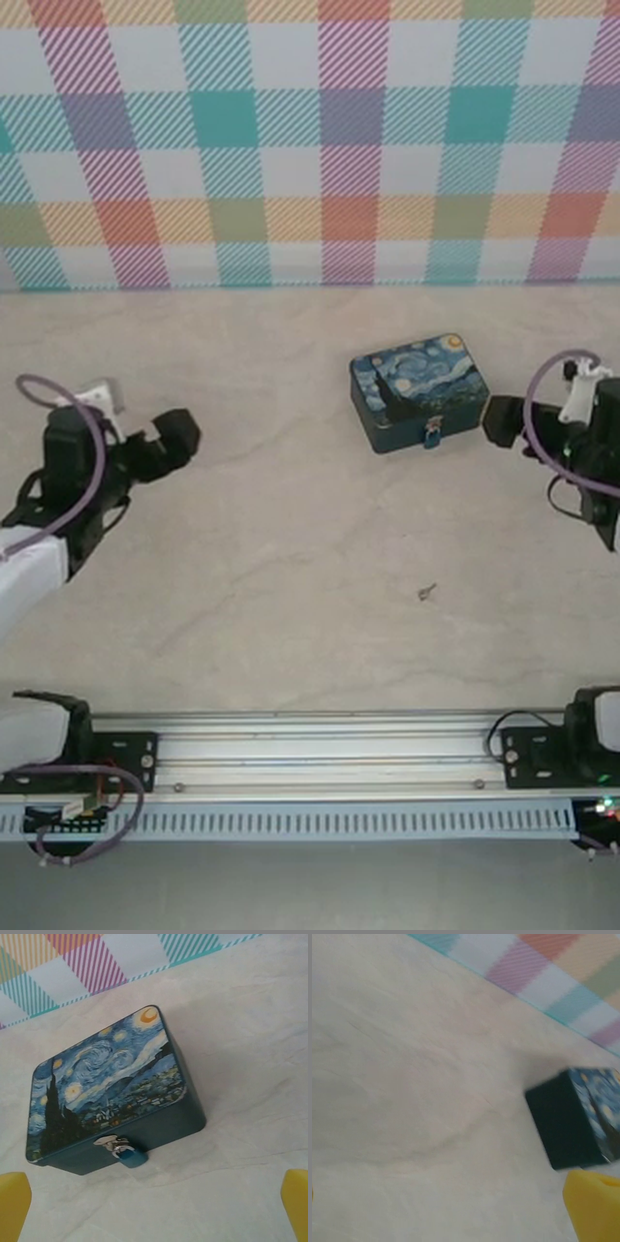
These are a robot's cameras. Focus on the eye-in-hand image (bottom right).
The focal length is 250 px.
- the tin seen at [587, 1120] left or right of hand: Right.
